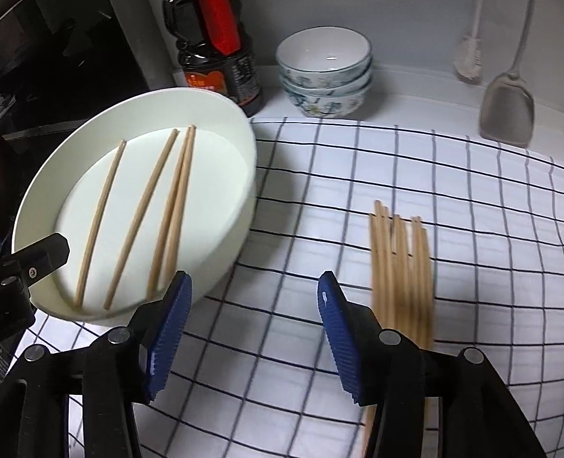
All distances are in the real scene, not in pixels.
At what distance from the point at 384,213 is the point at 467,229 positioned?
95 mm

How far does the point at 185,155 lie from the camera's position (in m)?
0.318

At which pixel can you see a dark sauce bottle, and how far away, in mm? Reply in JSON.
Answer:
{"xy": [211, 31], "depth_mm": 282}

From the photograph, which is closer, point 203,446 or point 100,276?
point 203,446

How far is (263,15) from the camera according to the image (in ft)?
1.101

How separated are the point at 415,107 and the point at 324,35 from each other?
16.6cm

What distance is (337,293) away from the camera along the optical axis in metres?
0.106

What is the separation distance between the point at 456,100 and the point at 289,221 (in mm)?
330

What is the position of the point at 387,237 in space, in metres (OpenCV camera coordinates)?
(0.100, 0.009, 0.271)

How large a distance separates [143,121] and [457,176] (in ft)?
1.304

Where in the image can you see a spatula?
[507, 108]

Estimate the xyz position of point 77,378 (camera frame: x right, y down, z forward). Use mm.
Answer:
(-56, 44, 61)

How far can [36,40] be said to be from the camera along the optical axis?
0.289m

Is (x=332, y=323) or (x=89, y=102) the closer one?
(x=332, y=323)

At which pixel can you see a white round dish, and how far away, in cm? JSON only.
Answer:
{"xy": [35, 190], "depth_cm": 26.7}

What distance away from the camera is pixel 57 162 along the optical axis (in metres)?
0.293

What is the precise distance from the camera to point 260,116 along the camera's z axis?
1.270 feet

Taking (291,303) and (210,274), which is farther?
(291,303)

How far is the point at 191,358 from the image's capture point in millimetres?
230

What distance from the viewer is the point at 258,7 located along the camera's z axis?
1.070ft
